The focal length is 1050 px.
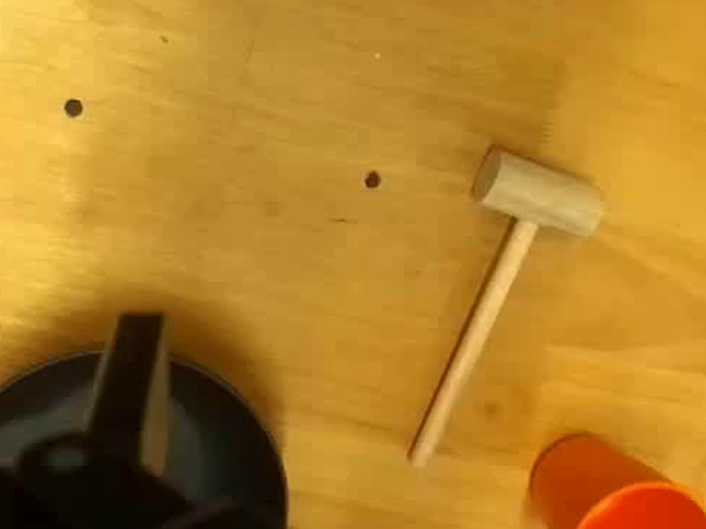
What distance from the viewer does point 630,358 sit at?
610 mm

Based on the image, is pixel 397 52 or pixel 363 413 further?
pixel 363 413

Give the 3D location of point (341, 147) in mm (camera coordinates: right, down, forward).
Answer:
(-7, -61, 551)

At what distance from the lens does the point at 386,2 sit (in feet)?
1.76

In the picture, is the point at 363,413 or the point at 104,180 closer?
the point at 104,180

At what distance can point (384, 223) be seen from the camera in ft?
1.85

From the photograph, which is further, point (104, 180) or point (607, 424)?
point (607, 424)

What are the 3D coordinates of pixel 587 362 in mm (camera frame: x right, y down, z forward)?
(130, 55, 606)

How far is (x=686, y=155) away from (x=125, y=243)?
0.998 feet

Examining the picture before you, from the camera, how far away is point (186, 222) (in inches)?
21.45

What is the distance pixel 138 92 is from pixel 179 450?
0.20 meters

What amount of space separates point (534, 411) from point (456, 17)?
0.22m

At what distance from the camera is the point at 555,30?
55.6 centimetres

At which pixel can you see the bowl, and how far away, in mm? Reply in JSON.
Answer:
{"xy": [229, 439], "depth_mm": 566}

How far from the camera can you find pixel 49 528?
4.10 inches

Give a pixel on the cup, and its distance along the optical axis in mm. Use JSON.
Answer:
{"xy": [587, 496], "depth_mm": 567}

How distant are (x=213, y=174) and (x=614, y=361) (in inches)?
9.82

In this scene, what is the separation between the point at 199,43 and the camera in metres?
0.53

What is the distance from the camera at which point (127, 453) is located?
121 millimetres
